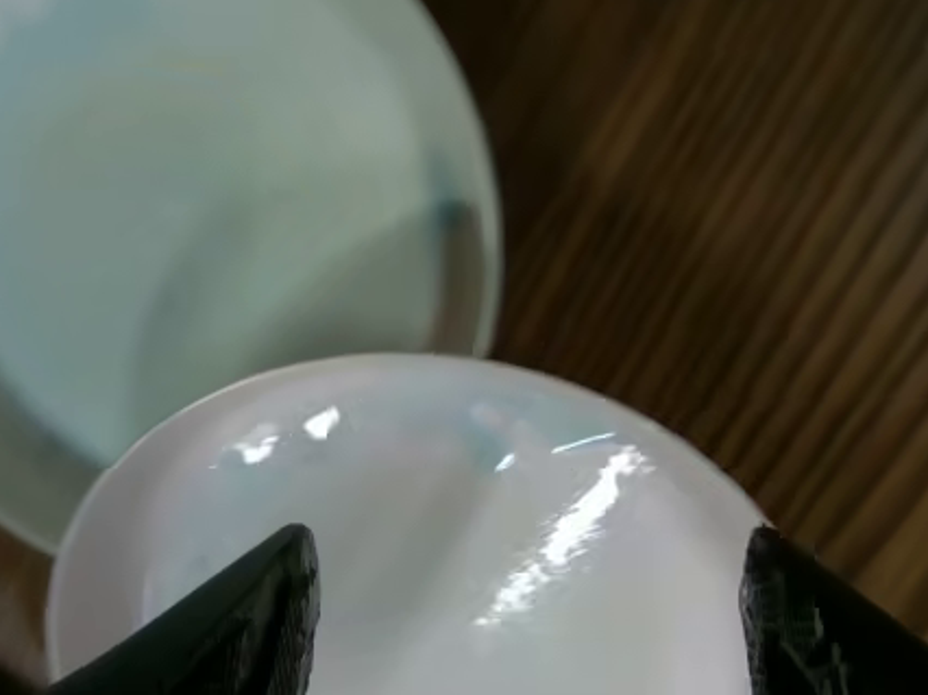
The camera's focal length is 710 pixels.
Query: Is the gripper going to be short of the plate @ column 171, row 197 even after moving 7.8 centimetres in the direction it points? Yes or no?
Result: Yes.
Query: lateral/vertical alignment correction for the plate @ column 171, row 197
A rough figure will do. Say it as you would aloud.
Result: Left: ten centimetres and up: two centimetres.
